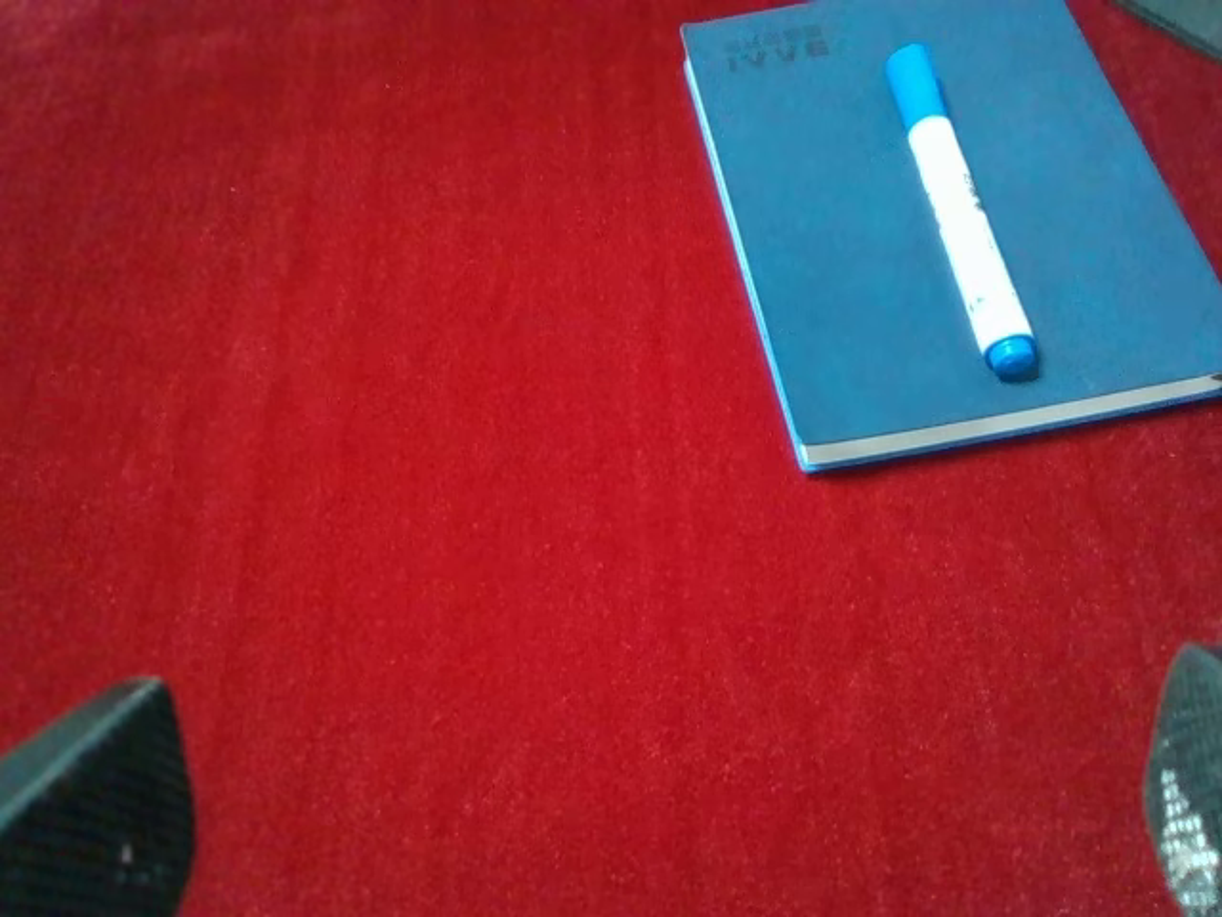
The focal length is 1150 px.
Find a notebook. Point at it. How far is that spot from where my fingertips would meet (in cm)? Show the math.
Where the fingertips would meet: at (653, 747), depth ≈ 12.4 cm
Notebook: at (841, 249), depth ≈ 41.3 cm
Forward = object depth − fingertip depth = 41.3 − 12.4 = 28.9 cm
Right of the fingertips ≈ 7.4 cm
Down from the fingertips ≈ -10.7 cm
Straight-line distance = √(forward² + right² + down²) = √(28.9² + 7.4² + (-10.7)²) = 31.7 cm
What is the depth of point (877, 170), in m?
0.428
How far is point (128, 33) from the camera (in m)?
0.516
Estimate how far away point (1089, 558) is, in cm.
36.6
